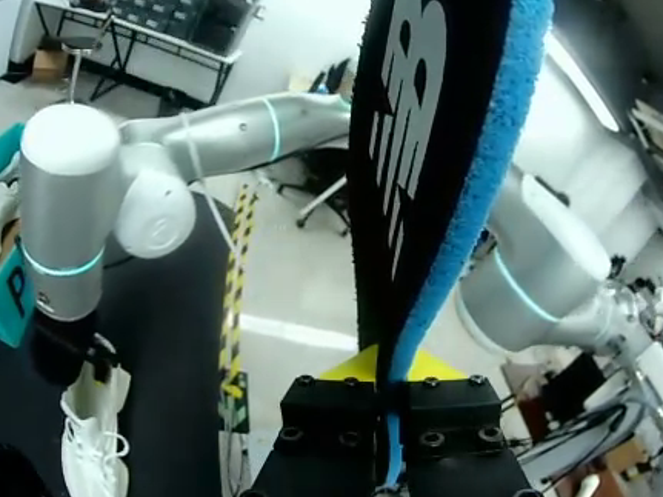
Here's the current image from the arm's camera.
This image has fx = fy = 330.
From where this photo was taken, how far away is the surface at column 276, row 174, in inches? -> 108.6
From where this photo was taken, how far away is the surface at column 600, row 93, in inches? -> 94.1
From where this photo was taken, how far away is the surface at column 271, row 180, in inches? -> 103.7
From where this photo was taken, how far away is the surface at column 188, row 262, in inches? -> 28.2
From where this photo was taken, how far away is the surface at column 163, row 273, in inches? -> 25.8
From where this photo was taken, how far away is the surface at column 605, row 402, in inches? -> 16.9
